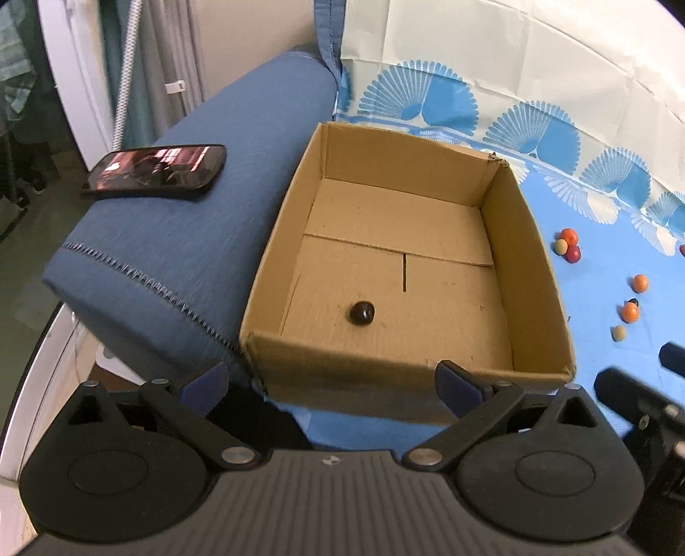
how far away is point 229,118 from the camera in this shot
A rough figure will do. 36 centimetres
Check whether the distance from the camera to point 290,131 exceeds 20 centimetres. Yes
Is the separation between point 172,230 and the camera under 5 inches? No
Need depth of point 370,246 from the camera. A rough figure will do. 41 centimetres
